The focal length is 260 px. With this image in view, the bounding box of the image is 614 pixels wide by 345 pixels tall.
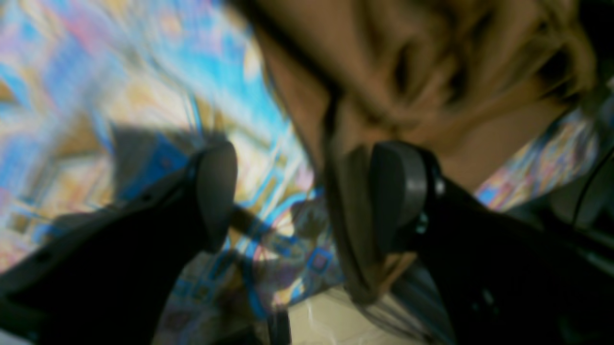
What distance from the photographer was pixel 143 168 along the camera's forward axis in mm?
104

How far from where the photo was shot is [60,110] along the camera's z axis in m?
0.091

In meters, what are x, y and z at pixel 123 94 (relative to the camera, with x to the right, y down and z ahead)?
(-0.070, -0.030, 0.096)

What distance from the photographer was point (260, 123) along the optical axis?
117mm

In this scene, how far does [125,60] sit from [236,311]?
12.5 centimetres

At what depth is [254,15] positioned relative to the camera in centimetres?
10.6

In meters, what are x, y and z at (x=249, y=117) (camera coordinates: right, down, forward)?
(-0.028, -0.025, 0.115)

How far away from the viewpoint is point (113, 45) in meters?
0.092

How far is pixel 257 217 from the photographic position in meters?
0.128

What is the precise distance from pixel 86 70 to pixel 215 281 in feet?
0.338

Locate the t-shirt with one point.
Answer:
(431,72)

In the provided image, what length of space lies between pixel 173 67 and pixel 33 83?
4.4cm

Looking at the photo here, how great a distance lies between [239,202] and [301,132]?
4.4cm

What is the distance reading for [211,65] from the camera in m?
0.104

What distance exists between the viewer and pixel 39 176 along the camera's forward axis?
0.093 meters
